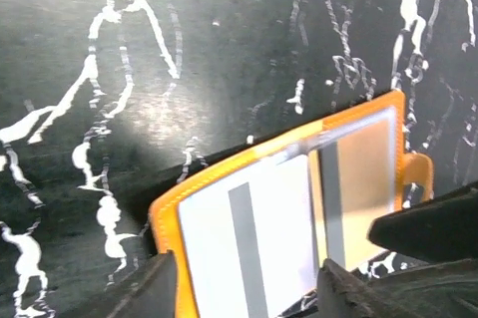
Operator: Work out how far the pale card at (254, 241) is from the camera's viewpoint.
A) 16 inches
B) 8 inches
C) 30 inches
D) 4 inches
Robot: B) 8 inches
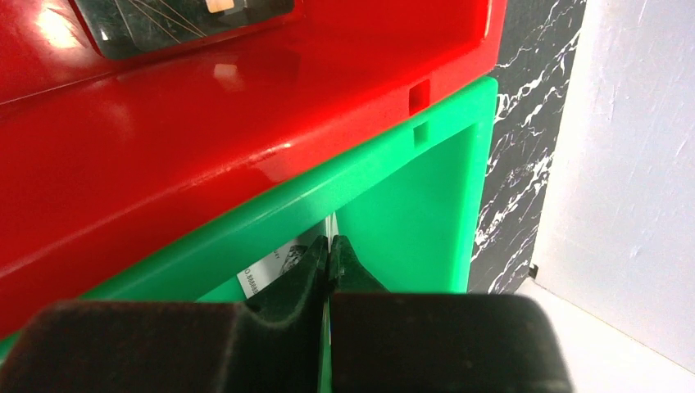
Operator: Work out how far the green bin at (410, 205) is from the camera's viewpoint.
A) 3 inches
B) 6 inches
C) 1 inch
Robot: B) 6 inches
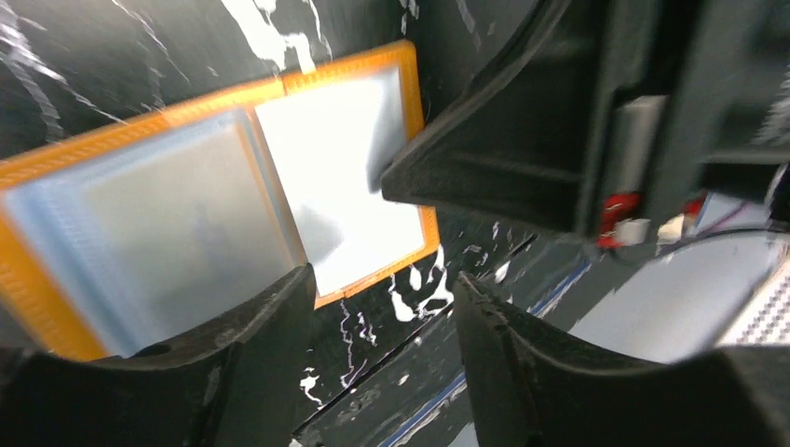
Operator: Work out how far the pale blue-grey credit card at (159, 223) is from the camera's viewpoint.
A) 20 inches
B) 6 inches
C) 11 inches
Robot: B) 6 inches
